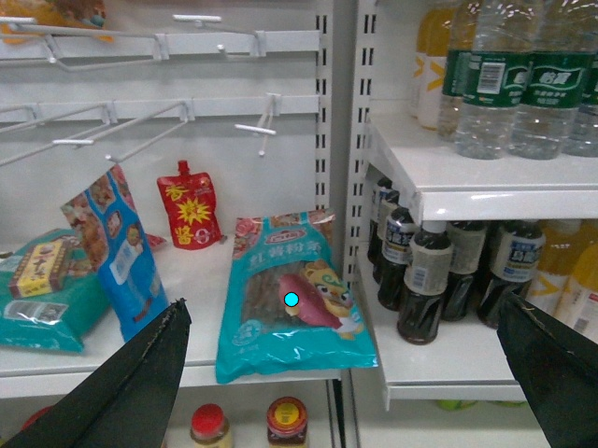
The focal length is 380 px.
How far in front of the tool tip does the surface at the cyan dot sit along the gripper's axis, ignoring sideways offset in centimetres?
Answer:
33.7 centimetres
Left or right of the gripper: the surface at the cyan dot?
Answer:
left
